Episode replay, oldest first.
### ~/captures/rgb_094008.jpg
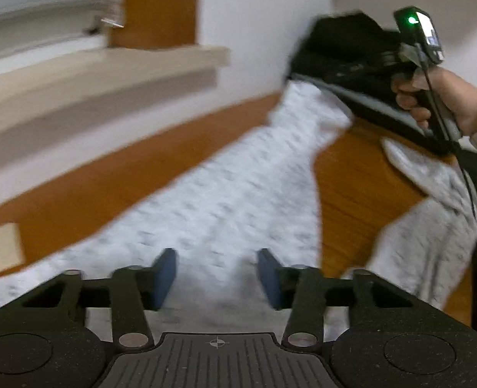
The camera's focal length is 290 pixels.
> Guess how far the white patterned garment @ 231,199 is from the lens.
About 252 mm
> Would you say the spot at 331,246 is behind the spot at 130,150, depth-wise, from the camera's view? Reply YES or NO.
NO
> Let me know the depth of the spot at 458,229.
About 238 mm
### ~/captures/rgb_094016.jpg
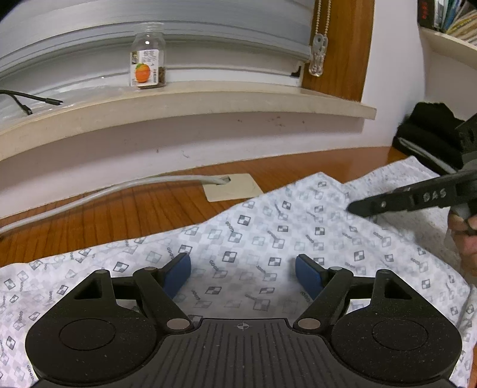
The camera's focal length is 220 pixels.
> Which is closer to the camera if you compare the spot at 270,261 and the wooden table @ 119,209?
The spot at 270,261
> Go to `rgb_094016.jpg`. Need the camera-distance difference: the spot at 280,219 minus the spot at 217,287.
About 51 mm
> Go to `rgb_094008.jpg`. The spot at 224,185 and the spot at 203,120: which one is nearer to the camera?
The spot at 224,185
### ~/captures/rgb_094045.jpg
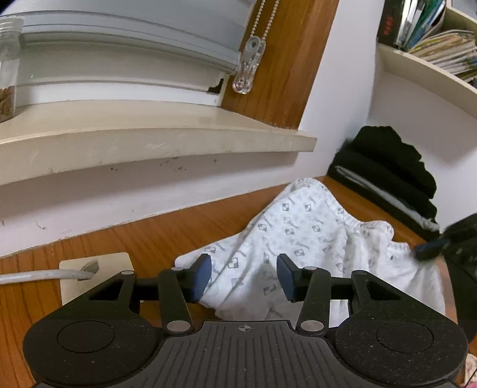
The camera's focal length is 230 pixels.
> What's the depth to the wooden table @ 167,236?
About 215 mm
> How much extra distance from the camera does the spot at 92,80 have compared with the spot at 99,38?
About 41 mm
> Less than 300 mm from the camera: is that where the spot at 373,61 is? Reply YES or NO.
NO
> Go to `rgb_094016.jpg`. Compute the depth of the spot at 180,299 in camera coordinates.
About 124 mm
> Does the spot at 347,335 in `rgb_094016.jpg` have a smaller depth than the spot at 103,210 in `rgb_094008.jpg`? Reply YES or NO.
YES
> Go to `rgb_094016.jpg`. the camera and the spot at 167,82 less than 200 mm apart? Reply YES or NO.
NO
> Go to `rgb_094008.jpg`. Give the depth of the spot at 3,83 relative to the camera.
About 192 mm
